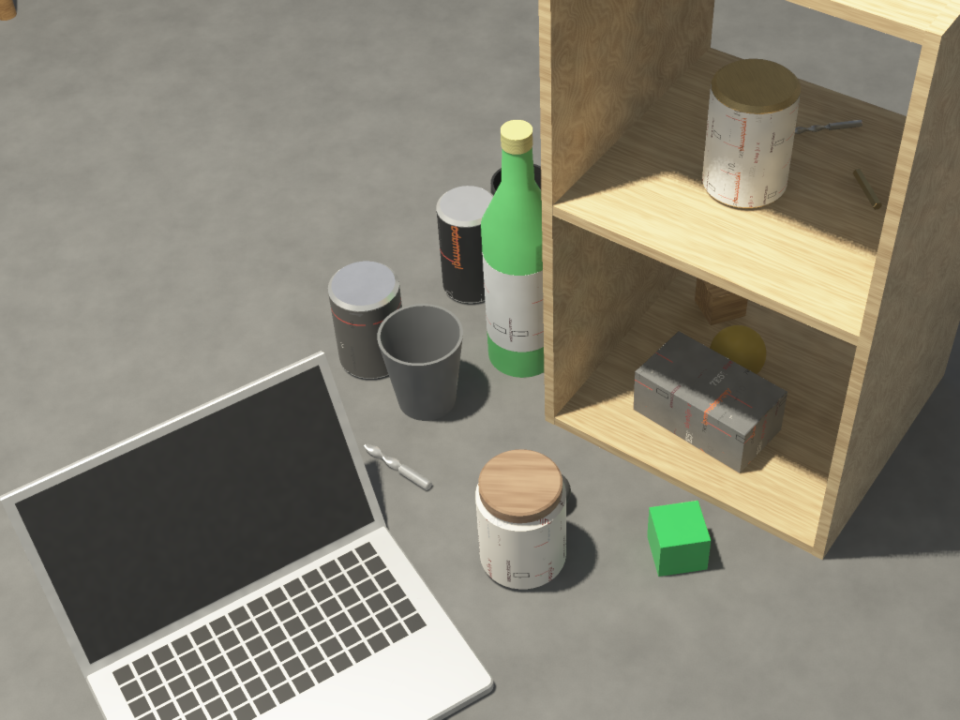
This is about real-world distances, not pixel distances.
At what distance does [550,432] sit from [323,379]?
0.888 feet

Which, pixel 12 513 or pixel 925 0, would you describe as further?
pixel 12 513

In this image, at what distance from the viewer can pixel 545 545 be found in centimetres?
129.3

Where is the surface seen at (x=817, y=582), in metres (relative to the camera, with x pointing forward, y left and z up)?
(1.333, -0.315, -0.207)

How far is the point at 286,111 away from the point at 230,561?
74.3 centimetres

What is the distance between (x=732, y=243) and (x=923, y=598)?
0.386 metres

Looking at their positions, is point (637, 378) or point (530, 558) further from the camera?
point (637, 378)

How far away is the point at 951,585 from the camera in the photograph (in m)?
1.325

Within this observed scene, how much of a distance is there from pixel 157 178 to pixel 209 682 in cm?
73.7

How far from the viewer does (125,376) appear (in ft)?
5.088

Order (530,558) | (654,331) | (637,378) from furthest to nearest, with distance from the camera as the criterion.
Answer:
1. (654,331)
2. (637,378)
3. (530,558)

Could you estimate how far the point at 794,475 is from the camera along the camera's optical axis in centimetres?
140.5

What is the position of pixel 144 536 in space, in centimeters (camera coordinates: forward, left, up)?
(127.7, 29.9, -15.8)

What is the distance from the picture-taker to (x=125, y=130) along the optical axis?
1847 mm

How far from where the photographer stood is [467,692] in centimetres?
125.7

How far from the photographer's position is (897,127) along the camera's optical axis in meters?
1.314

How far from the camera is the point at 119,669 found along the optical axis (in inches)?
50.66
